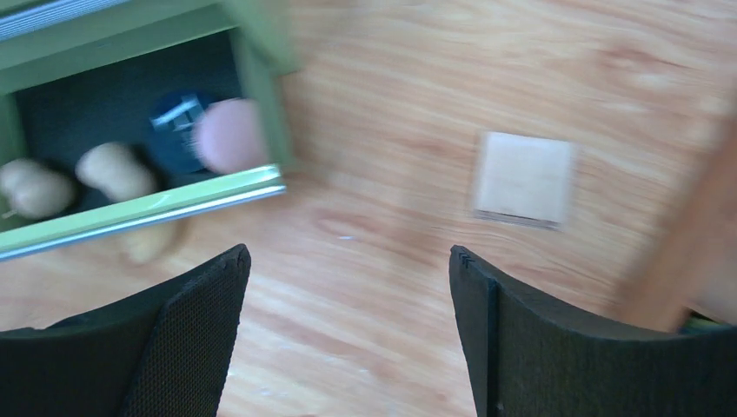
Is 'go right' good advice for getting the gripper to the pink round disc, judging by the camera view? No.
If the camera were centred on the pink round disc and should pan to centre the tan square, which pan direction would be an error, right or left? Left.
If the camera image were accidentally flipped horizontally once, which side of the gripper would the tan square be on, left or right? Left.
Sweeping sideways from the photo's centre, which direction gets you to the navy round compact before you hit the edge, right or left? Left.
